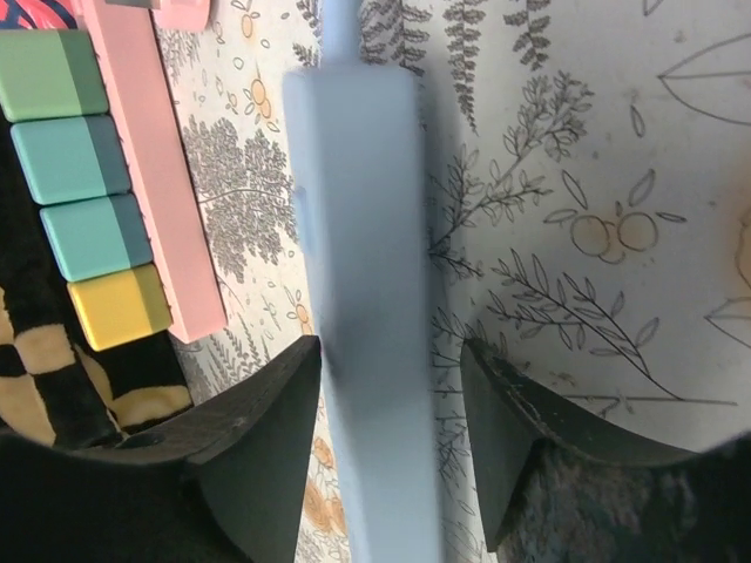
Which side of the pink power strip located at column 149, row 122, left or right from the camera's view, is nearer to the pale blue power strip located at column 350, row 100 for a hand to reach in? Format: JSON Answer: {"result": "right"}
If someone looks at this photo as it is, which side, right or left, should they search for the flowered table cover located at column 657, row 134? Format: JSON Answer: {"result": "right"}
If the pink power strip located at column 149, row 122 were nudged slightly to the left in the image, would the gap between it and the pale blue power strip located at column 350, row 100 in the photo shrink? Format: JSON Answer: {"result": "no"}
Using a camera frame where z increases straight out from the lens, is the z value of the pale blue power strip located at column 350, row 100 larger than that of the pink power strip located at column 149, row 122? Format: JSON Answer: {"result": "no"}
